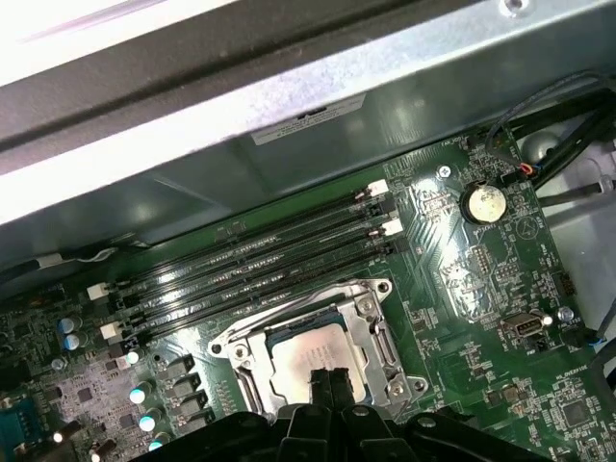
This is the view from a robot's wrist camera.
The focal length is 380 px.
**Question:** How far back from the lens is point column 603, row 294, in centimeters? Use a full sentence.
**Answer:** The estimated depth of point column 603, row 294 from the camera is 22 cm.

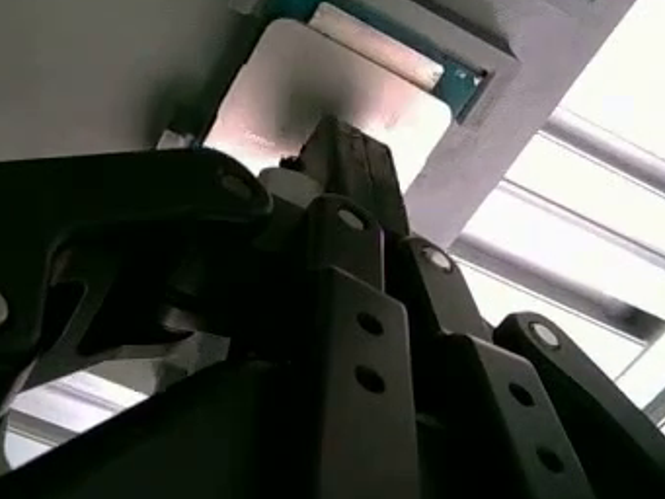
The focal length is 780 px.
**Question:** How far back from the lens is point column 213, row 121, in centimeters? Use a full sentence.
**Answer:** The estimated depth of point column 213, row 121 from the camera is 16 cm.

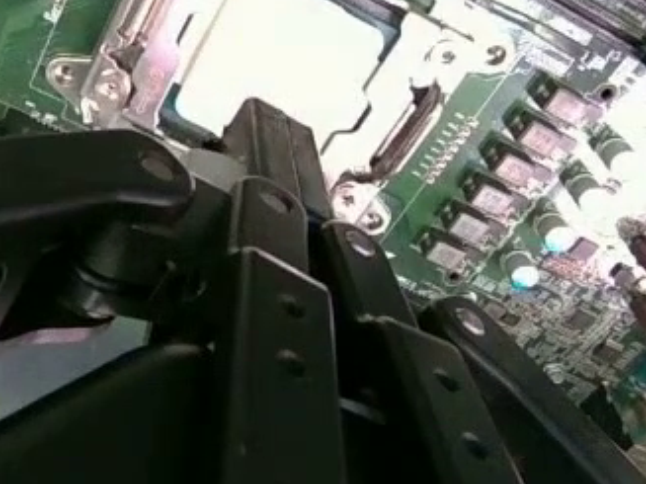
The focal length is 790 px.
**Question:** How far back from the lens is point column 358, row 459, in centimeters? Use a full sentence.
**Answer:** The estimated depth of point column 358, row 459 from the camera is 9 cm.

